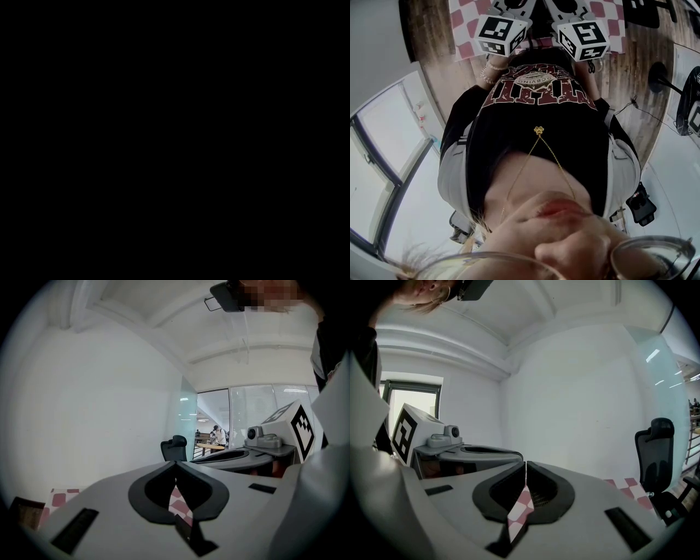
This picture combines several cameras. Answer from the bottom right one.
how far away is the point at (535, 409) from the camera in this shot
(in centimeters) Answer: about 120.4 cm
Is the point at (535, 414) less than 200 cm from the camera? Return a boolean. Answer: true
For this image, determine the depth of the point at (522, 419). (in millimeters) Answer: about 1340 mm
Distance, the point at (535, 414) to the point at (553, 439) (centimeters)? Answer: about 43.5 cm
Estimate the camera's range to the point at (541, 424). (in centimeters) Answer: about 115.5 cm
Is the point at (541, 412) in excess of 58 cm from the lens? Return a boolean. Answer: true
